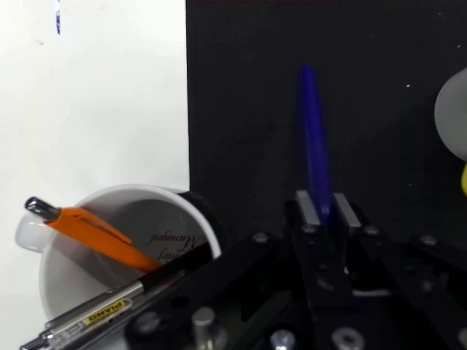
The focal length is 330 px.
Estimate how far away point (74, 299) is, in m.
0.172
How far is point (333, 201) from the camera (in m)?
0.162
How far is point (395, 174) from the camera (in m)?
0.265
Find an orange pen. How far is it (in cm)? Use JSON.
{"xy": [73, 221], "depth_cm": 15.3}
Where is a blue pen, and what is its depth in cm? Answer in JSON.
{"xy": [319, 181], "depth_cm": 16.8}
